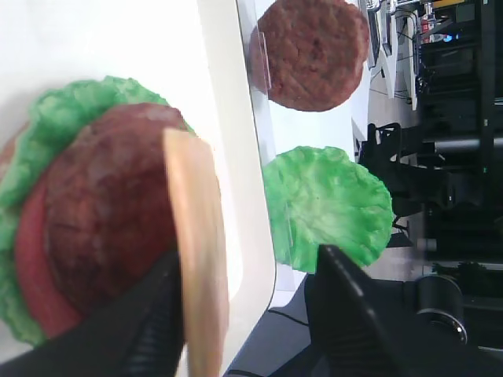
(1) Is the tomato slice leftward or rightward of the gripper?
Solution: left
(2) So how far away from us is the tomato slice in this picture? Roughly is fine. Don't use digits.
Solution: eleven centimetres
